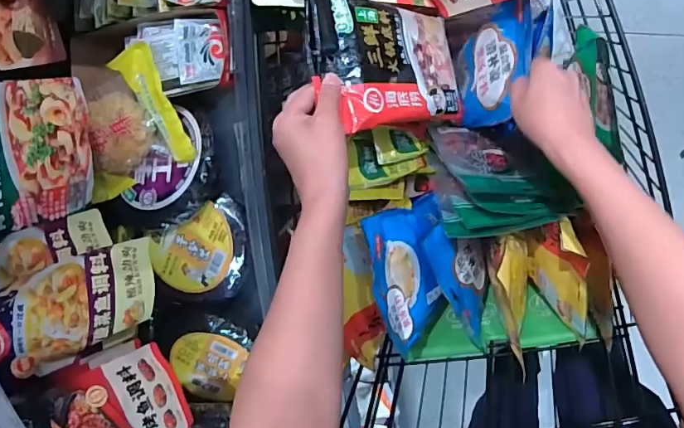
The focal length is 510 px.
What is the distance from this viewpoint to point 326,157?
46.9 centimetres

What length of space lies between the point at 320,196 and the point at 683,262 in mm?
309

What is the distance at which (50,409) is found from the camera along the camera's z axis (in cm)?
50.0

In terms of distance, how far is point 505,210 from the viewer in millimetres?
538

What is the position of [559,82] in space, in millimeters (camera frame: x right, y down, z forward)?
(204, -125, 440)

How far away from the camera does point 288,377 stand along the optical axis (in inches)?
15.25

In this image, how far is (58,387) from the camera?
1.736 feet

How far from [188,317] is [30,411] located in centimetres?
36.9

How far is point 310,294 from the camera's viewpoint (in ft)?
1.409

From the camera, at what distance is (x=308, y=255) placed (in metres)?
0.445

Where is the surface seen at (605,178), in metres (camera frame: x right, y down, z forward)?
(0.211, -0.027, 0.370)

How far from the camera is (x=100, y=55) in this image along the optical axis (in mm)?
738

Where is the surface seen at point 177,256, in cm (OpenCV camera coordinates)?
(-27.0, 7.0, 79.8)

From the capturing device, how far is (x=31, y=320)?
1.551 feet
